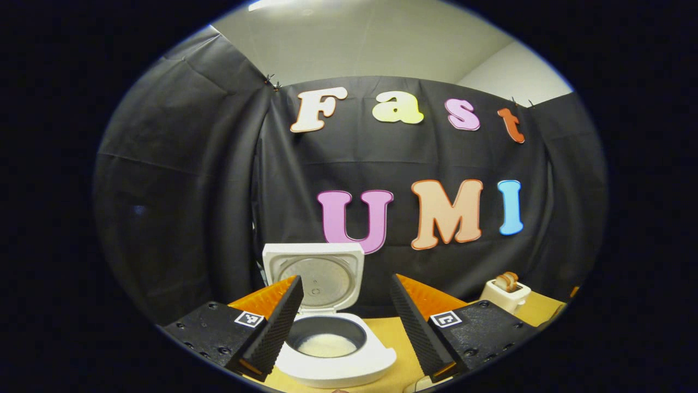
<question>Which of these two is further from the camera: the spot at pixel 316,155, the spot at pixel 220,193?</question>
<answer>The spot at pixel 316,155</answer>
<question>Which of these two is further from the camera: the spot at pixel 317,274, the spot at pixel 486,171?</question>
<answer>The spot at pixel 486,171</answer>
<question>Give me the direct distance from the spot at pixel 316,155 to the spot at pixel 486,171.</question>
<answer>Roughly 84.1 cm</answer>
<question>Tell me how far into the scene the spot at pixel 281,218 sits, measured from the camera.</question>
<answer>Roughly 71.9 cm</answer>
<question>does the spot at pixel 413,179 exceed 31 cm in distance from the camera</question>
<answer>Yes</answer>
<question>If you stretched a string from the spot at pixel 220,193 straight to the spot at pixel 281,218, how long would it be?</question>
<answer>Roughly 29.9 cm</answer>
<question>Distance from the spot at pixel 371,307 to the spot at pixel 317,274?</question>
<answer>Roughly 51.9 cm</answer>
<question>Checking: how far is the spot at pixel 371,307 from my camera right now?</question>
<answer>Roughly 67.8 cm</answer>
